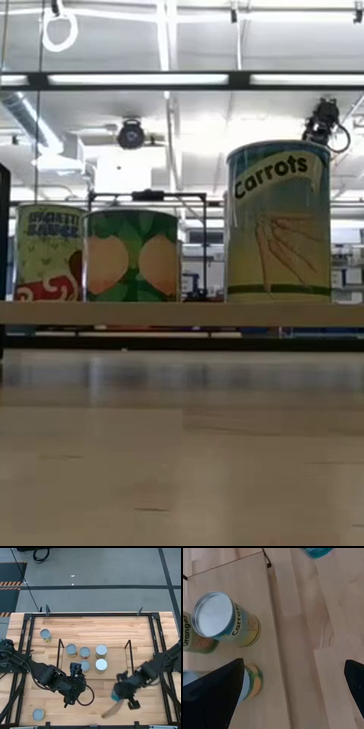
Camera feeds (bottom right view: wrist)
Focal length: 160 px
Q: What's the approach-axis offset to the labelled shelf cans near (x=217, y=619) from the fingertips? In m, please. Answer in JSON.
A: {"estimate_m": 0.125}
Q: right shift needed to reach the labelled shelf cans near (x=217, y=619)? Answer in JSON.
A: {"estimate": false}
